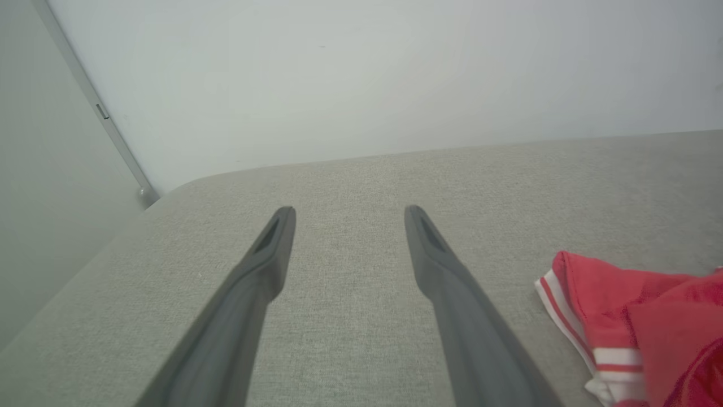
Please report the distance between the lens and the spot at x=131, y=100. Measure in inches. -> 25.7
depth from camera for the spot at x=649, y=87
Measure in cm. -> 56.2
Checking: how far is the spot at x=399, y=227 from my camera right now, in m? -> 0.290
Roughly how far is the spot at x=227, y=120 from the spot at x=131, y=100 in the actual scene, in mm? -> 239
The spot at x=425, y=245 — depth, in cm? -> 8.5
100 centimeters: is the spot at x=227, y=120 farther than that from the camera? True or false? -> False.
